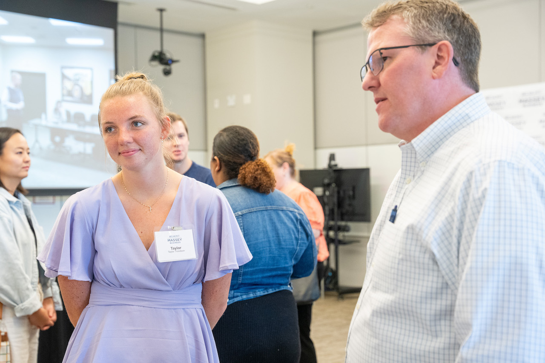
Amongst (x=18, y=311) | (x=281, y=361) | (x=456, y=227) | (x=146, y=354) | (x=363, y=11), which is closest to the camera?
(x=456, y=227)

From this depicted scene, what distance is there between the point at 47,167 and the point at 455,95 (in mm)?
4998

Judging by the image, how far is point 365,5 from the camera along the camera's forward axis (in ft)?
19.5

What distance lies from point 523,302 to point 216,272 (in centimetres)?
90

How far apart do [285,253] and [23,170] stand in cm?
167

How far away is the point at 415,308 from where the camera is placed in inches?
39.5

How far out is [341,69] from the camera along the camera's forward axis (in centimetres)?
680

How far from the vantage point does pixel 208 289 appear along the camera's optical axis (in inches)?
61.2

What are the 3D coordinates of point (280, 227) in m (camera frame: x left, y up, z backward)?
(-0.04, -0.20, -2.13)

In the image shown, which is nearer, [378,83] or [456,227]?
[456,227]

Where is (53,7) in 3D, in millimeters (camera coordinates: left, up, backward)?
(2318, 1835, -5176)

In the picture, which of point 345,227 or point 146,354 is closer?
point 146,354

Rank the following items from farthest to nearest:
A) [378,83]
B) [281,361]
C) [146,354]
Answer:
[281,361]
[146,354]
[378,83]

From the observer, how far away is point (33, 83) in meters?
5.16

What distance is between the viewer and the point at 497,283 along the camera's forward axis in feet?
2.79

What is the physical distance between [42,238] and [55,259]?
1.52 meters

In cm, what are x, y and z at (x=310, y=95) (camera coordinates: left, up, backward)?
(-55, 125, -709)

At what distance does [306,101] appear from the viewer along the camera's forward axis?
7051 millimetres

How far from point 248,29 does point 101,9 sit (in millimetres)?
1886

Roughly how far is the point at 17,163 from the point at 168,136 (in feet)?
5.16

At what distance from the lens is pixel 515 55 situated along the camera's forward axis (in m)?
5.33

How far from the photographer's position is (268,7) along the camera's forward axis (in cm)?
596

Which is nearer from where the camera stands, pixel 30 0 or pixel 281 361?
pixel 281 361
